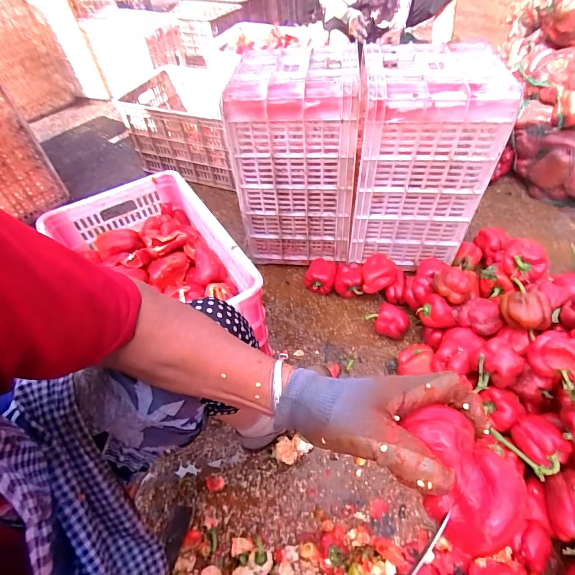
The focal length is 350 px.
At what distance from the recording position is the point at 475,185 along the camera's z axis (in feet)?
2.648

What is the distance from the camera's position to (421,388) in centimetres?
27.0

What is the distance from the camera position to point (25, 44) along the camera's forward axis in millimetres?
1900

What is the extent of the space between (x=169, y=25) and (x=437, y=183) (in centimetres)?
202.1

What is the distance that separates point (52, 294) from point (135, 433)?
0.209 metres

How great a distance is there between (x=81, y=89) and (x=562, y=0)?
2.335m

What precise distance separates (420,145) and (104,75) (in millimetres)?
2194

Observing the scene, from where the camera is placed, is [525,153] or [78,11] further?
[78,11]

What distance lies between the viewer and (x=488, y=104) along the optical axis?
677 millimetres

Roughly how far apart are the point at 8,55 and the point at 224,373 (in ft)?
8.437

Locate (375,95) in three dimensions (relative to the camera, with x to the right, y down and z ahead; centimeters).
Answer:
(17.5, -38.4, 70.0)

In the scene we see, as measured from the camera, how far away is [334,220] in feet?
3.073

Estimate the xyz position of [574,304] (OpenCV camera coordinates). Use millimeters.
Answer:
(590, 35, 720)

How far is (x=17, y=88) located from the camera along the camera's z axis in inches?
79.46

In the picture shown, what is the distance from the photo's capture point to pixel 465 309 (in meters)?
0.768

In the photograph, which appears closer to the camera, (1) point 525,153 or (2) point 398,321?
(2) point 398,321

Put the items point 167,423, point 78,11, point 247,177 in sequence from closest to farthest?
point 167,423
point 247,177
point 78,11

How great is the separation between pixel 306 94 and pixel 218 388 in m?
0.661

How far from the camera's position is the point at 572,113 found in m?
1.103

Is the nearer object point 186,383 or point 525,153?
point 186,383

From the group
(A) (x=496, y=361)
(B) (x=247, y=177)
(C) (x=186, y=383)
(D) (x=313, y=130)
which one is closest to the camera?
(C) (x=186, y=383)

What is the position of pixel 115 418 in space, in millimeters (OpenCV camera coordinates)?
(-184, 140, 375)

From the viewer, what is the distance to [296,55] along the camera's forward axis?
872 mm
